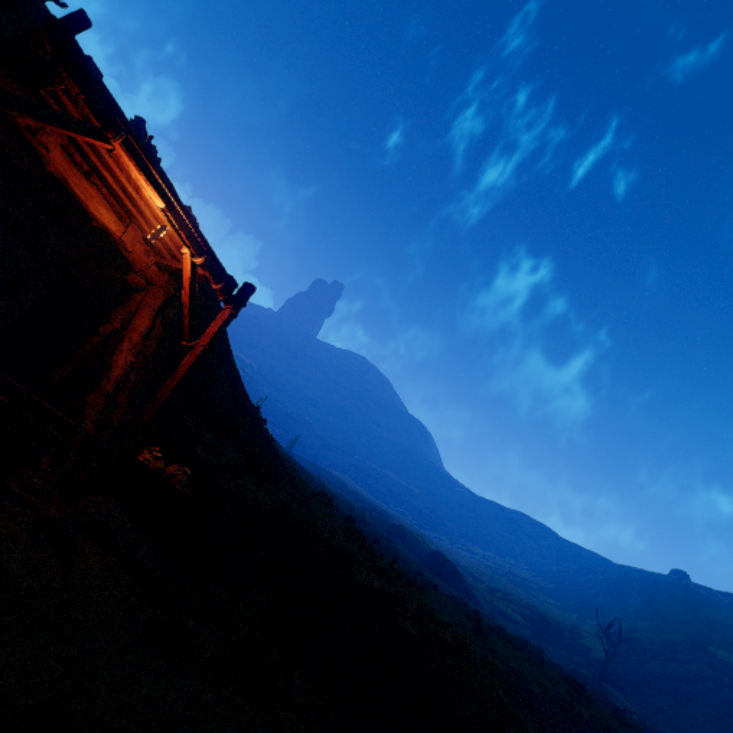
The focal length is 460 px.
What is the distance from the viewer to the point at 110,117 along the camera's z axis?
20.1ft

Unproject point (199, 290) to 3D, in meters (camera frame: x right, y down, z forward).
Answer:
(-4.72, -2.11, 12.60)

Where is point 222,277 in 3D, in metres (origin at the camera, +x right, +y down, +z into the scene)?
(-2.71, -1.64, 8.42)

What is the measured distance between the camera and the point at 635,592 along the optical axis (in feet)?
255

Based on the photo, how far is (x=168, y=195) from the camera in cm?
708

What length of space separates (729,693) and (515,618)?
19.5 metres

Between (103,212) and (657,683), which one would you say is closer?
(103,212)

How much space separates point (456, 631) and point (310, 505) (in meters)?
5.73

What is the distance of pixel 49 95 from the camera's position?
22.9ft

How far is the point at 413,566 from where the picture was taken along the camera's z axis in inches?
1434

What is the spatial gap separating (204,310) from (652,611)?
8152 centimetres

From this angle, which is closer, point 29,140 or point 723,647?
point 29,140

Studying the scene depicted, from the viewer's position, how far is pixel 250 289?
9035mm

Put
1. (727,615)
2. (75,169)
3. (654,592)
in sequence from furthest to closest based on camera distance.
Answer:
(654,592), (727,615), (75,169)

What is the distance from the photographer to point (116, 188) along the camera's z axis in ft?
26.9

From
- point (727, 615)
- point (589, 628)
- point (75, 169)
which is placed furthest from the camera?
point (727, 615)

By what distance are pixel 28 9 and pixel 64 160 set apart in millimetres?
4131

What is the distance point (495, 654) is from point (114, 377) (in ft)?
54.2

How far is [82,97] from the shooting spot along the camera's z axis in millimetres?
5853

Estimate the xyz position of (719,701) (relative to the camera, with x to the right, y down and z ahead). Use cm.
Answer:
(3129, 3009, 4385)

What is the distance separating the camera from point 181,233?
746 cm

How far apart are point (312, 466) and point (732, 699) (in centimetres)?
5545

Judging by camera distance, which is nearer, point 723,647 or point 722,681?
point 722,681
